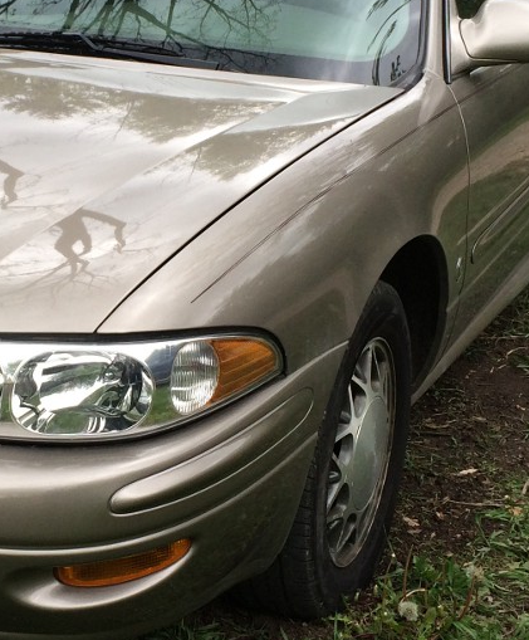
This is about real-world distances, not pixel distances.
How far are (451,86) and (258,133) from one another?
690 millimetres

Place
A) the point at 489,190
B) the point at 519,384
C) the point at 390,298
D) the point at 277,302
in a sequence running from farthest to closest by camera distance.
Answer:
the point at 519,384, the point at 489,190, the point at 390,298, the point at 277,302

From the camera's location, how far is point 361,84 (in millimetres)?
2704

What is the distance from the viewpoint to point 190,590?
2039 mm

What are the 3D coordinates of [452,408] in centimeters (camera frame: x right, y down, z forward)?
(58, 27, 369)

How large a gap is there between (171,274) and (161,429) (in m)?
0.25

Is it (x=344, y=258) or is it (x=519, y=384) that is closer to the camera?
(x=344, y=258)

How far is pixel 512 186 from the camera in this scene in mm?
3293

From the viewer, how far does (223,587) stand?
215 cm

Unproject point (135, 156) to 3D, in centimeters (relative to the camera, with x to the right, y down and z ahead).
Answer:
(-25, -31, 228)

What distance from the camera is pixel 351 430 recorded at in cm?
251

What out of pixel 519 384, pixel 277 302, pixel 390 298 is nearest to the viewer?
pixel 277 302

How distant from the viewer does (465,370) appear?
13.0ft

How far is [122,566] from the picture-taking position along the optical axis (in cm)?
192

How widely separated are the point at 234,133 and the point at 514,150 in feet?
3.79

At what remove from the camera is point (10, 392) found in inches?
72.4

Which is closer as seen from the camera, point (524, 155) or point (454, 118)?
point (454, 118)

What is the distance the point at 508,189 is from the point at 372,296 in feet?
3.27

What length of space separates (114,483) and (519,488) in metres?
1.70

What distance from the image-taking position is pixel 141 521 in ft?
6.05

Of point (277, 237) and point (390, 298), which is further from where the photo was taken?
point (390, 298)

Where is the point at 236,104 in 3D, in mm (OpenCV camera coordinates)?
(-59, -460, 2537)

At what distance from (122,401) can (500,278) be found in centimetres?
183
